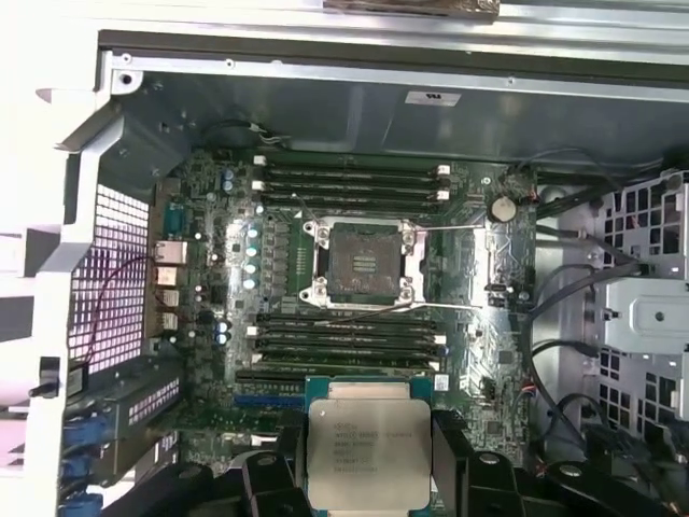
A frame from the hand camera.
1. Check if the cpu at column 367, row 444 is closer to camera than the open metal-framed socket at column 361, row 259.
yes
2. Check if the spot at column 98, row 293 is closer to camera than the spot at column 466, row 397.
yes
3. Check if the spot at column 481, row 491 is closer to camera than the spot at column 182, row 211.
yes
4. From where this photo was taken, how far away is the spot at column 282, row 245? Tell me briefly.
Roughly 13.7 in.
